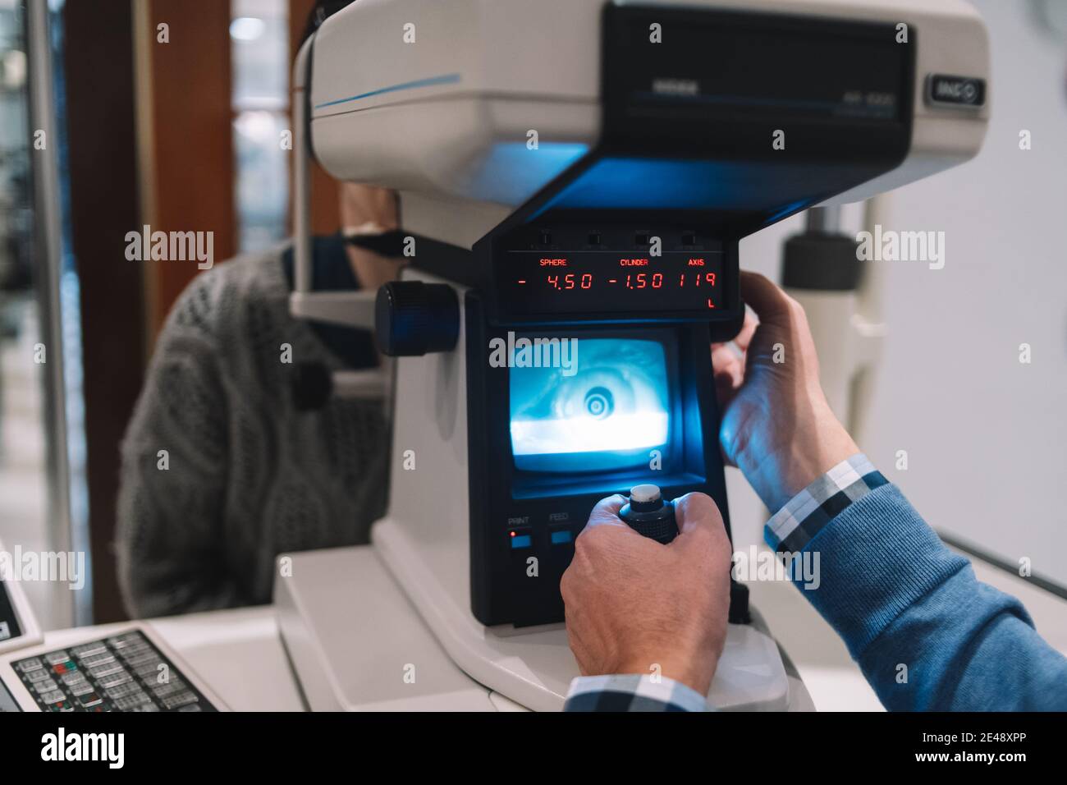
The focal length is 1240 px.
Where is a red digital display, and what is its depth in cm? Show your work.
Pixel: (611, 281)
Edge pixels: (500, 283), (721, 283)
Size in the image = 721 − 500 = 221 px
Real size ≈ 13.5 cm
Depth = focal length × real size ÷ size in the image = 1240 × 13.5 ÷ 221 = 75.7 cm
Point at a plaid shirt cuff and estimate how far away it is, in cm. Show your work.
Pixel: (632, 695)
Edge pixels: (568, 692), (703, 696)
Size in the image = √((703 − 568)² + (696 − 692)²) = 135 px
Real size ≈ 7.3 cm
Depth = focal length × real size ÷ size in the image = 1240 × 7.3 ÷ 135 = 67.1 cm
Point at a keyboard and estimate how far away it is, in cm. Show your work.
Pixel: (109, 677)
Edge pixels: (15, 671), (203, 695)
Size in the image = √((203 − 15)² + (695 − 671)²) = 190 px
Real size ≈ 12.6 cm
Depth = focal length × real size ÷ size in the image = 1240 × 12.6 ÷ 190 = 82.2 cm
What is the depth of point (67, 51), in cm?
122.9
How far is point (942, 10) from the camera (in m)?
0.670
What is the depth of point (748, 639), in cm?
77.4
